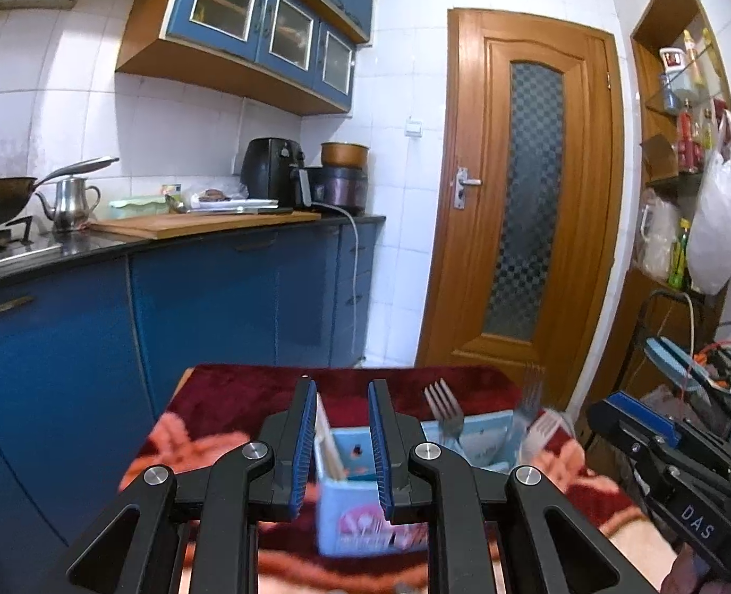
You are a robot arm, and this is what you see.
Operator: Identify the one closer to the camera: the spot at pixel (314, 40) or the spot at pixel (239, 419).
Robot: the spot at pixel (239, 419)
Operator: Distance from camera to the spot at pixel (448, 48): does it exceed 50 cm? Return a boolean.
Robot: true
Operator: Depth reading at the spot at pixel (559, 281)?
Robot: 129.5 cm
